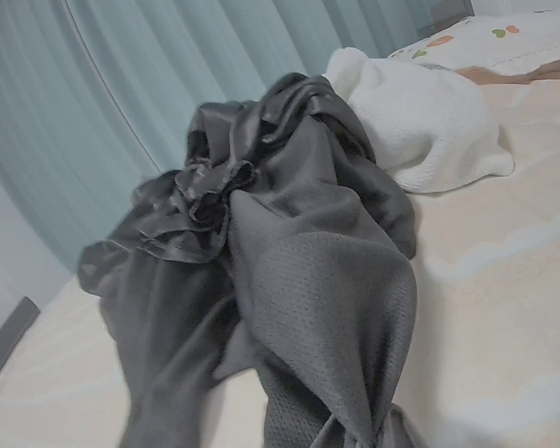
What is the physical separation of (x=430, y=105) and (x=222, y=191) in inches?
6.01

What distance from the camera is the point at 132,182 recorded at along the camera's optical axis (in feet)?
5.805

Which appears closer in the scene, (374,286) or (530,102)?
(374,286)

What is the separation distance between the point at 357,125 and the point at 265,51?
1.315m

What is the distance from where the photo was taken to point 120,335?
17.0cm

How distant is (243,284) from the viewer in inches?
6.52

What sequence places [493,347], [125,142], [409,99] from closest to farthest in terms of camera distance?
[493,347] < [409,99] < [125,142]

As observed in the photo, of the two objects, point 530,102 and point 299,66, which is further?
point 299,66

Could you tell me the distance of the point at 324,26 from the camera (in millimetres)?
1136

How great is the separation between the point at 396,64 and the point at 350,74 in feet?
0.150

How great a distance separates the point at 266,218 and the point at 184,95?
1538 mm

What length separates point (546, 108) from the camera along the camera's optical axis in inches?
7.83

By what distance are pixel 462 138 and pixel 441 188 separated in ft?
0.127

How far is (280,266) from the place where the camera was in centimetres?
9.6

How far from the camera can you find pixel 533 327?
0.234ft

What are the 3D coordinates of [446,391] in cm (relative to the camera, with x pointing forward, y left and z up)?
(7.7, -5.8, -6.1)

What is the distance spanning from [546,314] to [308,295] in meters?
0.096

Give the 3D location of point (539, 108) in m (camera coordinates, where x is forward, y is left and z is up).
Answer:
(0.206, -0.267, 0.142)

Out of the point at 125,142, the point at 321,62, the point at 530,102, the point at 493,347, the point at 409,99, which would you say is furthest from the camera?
the point at 125,142

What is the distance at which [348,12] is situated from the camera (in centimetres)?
109.8

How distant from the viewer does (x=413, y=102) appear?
0.552 ft

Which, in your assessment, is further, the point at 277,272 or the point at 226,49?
the point at 226,49

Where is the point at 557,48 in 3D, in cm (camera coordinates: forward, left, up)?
(25.3, -39.4, 30.2)
